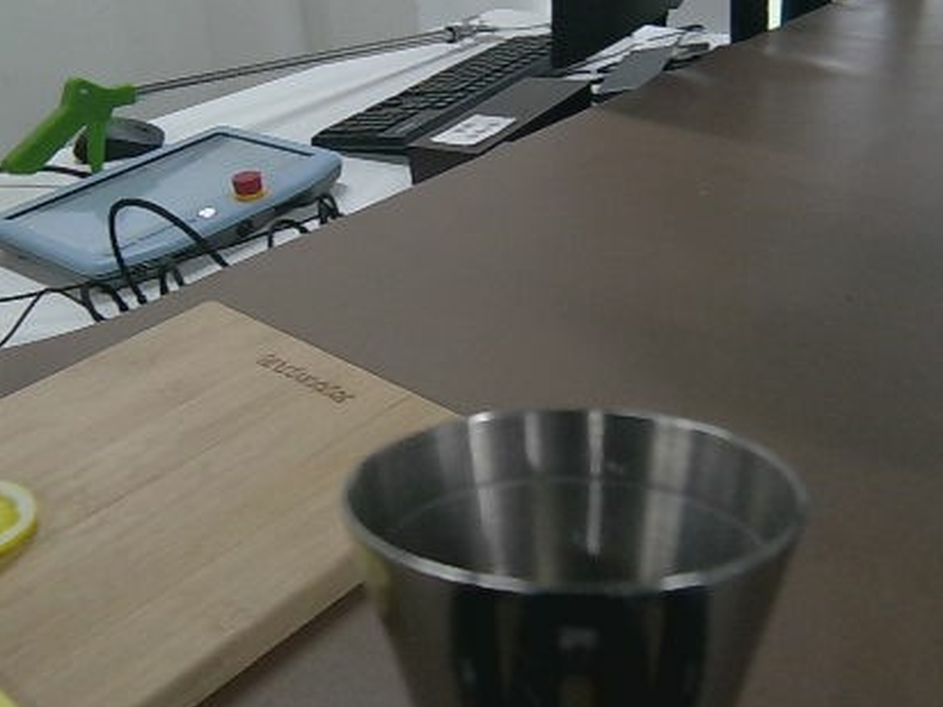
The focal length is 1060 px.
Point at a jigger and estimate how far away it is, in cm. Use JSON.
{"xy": [584, 625], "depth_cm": 15.9}
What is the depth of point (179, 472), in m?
0.47
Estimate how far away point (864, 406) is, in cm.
49.4
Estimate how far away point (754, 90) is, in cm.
93.2
